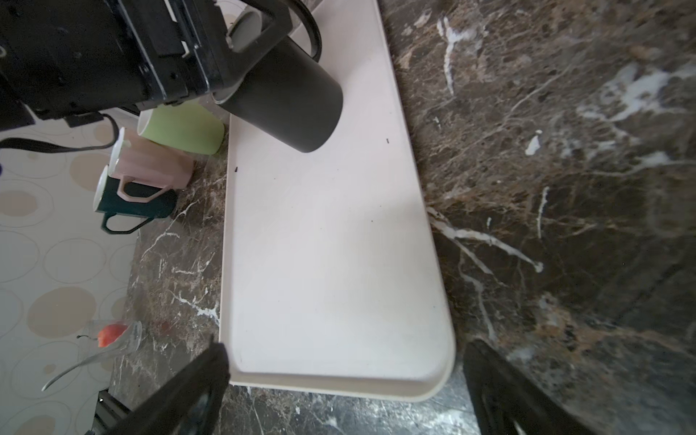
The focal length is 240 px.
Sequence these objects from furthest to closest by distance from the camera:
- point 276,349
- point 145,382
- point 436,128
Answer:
point 145,382
point 276,349
point 436,128

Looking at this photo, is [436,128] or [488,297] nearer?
[488,297]

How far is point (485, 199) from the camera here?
15.6 centimetres

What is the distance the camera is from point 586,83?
13.7 centimetres

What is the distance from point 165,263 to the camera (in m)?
0.488

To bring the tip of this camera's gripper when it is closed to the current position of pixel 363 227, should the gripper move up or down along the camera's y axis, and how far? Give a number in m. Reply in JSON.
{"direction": "up", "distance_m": 0.041}

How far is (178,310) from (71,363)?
1.411 ft

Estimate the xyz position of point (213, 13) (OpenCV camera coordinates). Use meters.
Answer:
(-0.078, -0.109, 0.140)

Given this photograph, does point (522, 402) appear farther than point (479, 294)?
No

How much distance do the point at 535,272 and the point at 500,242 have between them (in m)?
0.022

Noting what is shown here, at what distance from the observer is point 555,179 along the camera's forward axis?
13.7 cm

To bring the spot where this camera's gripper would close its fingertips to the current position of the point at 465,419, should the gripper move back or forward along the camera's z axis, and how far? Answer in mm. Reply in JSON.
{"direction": "forward", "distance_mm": 46}

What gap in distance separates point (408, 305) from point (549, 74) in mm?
163

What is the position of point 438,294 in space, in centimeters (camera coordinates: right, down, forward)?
(5.9, 4.9, 16.0)

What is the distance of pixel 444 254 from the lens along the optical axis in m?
0.165

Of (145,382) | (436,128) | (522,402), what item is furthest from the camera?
(145,382)

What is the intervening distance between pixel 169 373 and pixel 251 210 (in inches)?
11.57

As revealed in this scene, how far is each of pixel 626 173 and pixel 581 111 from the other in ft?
0.129

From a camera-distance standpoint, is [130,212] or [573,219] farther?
[130,212]

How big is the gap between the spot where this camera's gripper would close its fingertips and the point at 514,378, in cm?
5.5

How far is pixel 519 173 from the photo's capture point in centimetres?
14.8

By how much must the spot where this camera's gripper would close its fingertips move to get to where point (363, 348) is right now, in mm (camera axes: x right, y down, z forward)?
(12, 45, 92)

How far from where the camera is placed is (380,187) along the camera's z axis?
0.669 ft

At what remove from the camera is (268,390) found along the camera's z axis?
0.795 ft

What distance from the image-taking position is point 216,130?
416 mm

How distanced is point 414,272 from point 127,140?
48.8cm

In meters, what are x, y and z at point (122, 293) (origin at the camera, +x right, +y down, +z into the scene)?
(-0.606, 0.197, 0.651)
